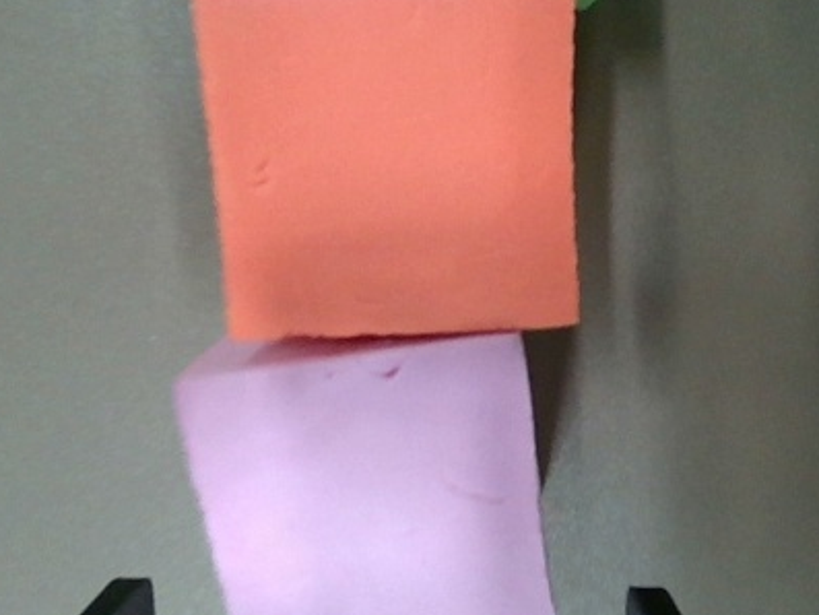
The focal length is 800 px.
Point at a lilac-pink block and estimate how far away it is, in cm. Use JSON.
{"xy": [368, 481], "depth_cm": 13.9}
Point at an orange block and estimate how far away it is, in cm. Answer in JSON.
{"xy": [390, 110], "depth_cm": 12.9}
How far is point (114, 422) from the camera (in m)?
0.200
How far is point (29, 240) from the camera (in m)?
0.189
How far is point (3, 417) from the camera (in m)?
0.199
